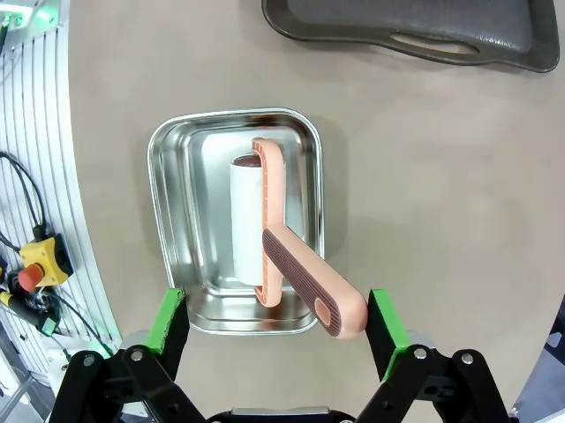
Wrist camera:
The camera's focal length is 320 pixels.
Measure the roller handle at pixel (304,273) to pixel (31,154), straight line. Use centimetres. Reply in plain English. Straight line: 53.8 centimetres.
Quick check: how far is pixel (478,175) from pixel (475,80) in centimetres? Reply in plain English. I get 9.1 centimetres.
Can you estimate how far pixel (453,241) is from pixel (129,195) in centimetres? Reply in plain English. Around 32.3 centimetres.
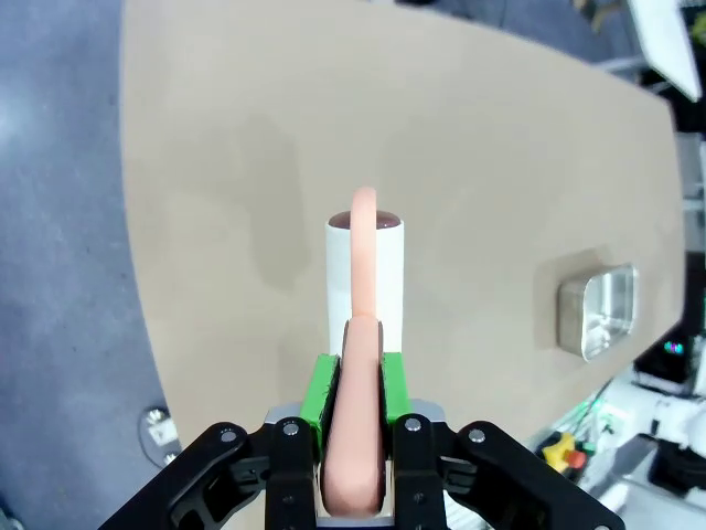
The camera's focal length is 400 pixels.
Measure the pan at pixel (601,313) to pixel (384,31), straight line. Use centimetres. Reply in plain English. Straight line: 56.8 centimetres.
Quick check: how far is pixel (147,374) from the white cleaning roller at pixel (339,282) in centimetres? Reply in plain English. I get 102.4 centimetres.
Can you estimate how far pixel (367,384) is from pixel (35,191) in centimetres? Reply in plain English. Around 113.3 centimetres.
